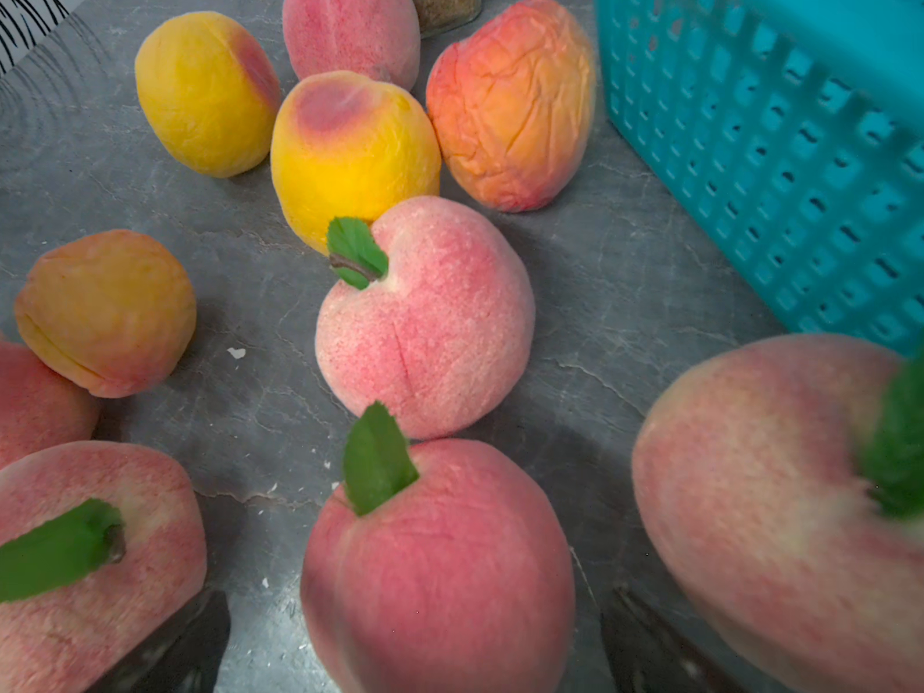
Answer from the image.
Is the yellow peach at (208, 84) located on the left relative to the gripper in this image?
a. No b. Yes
b. Yes
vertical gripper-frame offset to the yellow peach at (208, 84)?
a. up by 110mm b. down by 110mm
a. up by 110mm
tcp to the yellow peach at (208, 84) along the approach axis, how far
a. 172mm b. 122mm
a. 172mm
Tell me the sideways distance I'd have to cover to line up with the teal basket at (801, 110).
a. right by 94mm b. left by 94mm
a. right by 94mm
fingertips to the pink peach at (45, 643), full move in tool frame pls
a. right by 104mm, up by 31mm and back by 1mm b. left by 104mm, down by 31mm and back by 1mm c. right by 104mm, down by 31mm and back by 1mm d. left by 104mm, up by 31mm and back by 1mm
b. left by 104mm, down by 31mm and back by 1mm
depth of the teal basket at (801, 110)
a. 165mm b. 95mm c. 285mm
b. 95mm
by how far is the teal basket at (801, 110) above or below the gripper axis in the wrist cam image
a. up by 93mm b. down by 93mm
a. up by 93mm
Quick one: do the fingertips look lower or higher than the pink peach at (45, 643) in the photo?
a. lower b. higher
b. higher
